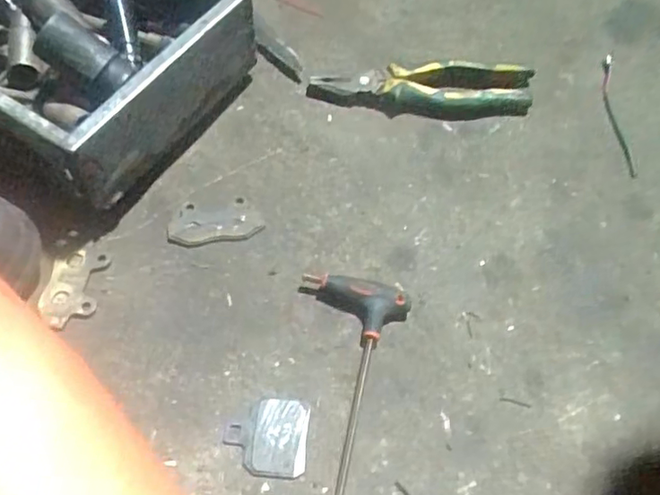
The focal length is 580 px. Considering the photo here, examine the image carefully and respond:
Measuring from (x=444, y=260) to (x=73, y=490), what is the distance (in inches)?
13.16

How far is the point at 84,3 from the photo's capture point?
1.695 ft

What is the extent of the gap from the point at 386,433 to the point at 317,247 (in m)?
0.147

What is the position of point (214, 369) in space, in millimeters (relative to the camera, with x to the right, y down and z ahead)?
(-79, 83, 394)

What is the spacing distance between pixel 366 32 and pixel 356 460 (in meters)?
0.388

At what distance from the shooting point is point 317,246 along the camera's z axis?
0.446 metres

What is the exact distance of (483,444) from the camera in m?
0.379

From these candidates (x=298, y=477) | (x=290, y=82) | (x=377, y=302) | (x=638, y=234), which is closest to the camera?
(x=298, y=477)

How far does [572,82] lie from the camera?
0.530m

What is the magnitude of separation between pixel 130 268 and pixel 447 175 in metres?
0.263

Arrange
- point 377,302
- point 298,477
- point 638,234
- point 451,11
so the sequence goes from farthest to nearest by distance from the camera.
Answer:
point 451,11 > point 638,234 > point 377,302 > point 298,477

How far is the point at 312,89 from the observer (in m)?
0.506

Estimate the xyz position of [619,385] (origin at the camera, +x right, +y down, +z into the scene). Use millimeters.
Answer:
(201, 96, 401)

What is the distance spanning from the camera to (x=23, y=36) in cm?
48.5

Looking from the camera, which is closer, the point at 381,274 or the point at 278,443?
the point at 278,443

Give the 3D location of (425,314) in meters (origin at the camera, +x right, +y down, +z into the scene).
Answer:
(0.070, 0.049, 0.424)

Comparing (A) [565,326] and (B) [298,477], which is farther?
(A) [565,326]

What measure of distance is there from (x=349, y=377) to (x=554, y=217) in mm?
216

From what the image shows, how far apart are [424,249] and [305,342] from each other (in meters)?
0.119

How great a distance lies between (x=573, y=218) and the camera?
0.468 meters

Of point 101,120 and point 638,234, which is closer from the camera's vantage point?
point 101,120

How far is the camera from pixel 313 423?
1.242 ft

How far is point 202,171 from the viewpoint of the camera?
0.479 metres
